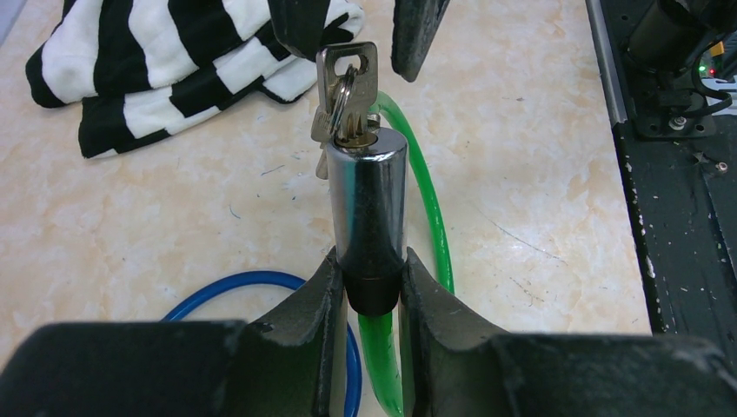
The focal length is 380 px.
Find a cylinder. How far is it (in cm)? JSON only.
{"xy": [367, 168], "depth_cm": 9.0}
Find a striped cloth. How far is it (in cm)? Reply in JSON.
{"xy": [157, 60], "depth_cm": 40.3}
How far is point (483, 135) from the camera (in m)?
0.372
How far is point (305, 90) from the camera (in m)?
0.395
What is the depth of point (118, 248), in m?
0.349
